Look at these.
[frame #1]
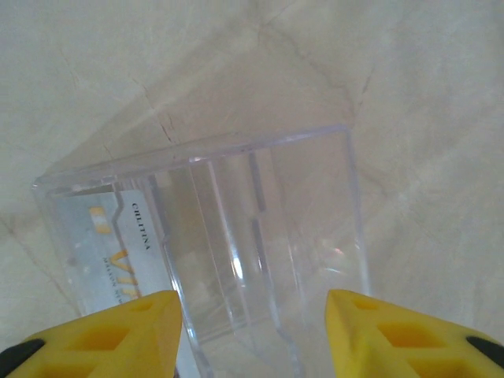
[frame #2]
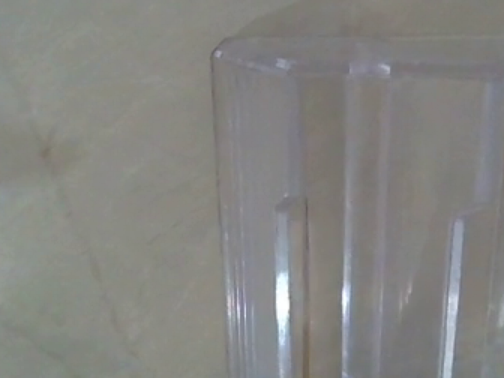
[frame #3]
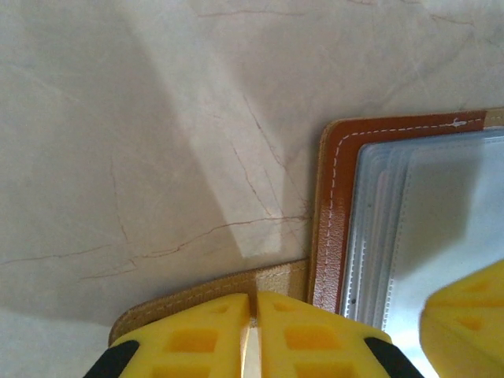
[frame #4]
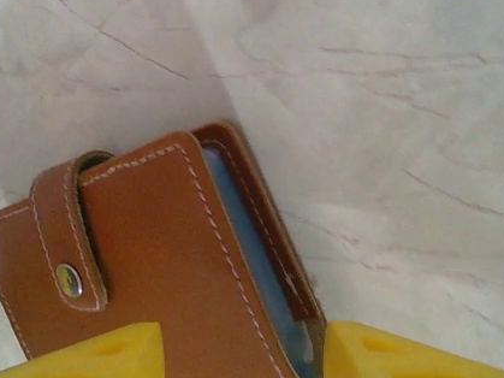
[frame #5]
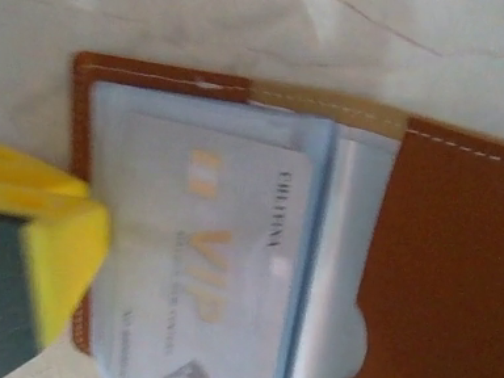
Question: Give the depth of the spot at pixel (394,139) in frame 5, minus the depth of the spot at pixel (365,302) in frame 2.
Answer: -3.8 centimeters

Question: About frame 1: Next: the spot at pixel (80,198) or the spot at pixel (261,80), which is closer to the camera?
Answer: The spot at pixel (80,198)

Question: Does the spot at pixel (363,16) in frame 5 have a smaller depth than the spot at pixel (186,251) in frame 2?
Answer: Yes

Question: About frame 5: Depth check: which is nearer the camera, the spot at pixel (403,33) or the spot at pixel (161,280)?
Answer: The spot at pixel (403,33)

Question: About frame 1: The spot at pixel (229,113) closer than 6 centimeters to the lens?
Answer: No

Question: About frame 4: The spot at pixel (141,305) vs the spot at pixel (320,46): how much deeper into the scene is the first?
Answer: 2.4 centimeters

